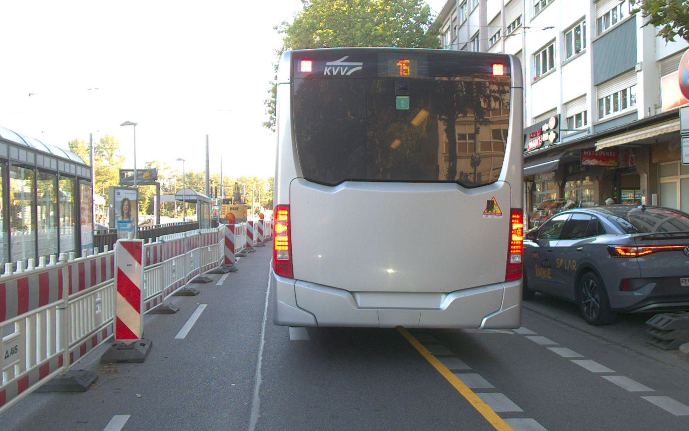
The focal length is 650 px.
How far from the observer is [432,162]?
20.7ft

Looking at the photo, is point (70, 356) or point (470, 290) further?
point (470, 290)

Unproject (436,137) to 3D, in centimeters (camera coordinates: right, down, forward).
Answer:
(89, -72, 627)

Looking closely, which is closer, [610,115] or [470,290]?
[470,290]

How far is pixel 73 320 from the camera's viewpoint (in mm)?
6628

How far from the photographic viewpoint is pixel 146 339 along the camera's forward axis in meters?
7.16

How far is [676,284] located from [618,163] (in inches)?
523

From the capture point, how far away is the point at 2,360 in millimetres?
4359

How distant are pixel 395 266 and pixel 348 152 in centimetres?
115

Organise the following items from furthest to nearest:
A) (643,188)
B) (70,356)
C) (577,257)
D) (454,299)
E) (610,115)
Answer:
(610,115)
(643,188)
(577,257)
(454,299)
(70,356)

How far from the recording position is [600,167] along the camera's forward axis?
22826 millimetres

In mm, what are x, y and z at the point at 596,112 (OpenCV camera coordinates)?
(8925, -3489, 22978)

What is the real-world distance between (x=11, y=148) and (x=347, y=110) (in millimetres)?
7586

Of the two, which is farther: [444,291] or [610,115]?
[610,115]

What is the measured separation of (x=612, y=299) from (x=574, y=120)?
18.5 m

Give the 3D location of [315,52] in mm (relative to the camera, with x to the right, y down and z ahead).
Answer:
(-279, -1509, 6287)

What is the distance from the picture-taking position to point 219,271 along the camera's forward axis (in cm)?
1642

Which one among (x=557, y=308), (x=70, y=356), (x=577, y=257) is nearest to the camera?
(x=70, y=356)

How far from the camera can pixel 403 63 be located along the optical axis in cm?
638

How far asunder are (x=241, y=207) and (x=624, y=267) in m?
56.2

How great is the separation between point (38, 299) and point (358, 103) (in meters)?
3.26

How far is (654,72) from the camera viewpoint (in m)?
19.4

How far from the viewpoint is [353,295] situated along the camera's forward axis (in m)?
6.29
